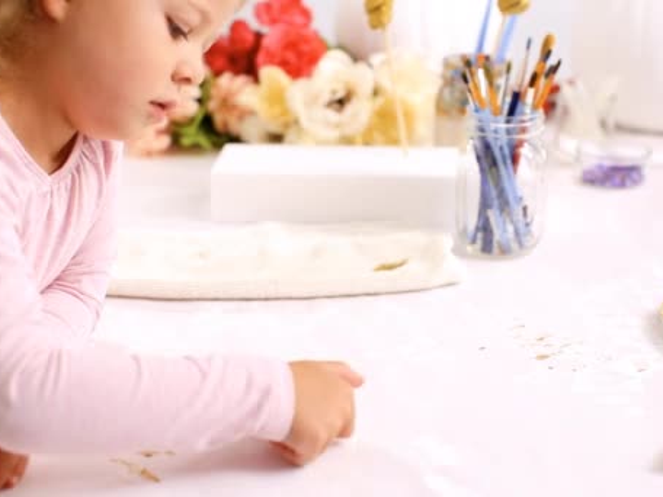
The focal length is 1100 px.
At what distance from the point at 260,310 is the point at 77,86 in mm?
283

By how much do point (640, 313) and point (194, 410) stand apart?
15.8 inches

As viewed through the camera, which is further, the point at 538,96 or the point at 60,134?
the point at 538,96

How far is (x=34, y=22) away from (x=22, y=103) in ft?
0.16

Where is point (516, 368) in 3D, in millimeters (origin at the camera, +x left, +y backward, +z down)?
(-128, -755, 83)

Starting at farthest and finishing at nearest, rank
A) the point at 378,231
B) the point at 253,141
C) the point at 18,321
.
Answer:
the point at 253,141
the point at 378,231
the point at 18,321

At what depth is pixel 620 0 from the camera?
1.35 meters

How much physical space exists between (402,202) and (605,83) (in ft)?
1.36

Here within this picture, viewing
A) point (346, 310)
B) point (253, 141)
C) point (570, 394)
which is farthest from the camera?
point (253, 141)

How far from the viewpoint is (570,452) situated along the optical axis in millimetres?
640

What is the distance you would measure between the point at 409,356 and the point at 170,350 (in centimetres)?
17

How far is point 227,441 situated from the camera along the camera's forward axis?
0.62 m

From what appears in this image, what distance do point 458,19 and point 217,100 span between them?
32cm

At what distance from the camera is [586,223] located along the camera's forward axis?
3.53 feet

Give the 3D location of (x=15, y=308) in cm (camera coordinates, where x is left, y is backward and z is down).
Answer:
(17, -58, 3)

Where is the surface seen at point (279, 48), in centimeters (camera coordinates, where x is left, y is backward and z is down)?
(6, -128, -23)

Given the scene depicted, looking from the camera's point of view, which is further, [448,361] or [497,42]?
[497,42]

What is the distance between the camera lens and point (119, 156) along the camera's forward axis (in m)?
0.79

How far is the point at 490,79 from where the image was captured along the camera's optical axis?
1026 mm

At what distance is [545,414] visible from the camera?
686 mm

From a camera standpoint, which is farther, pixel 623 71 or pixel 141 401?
pixel 623 71

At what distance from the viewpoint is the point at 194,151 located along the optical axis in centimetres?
134

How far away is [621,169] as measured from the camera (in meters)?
1.20
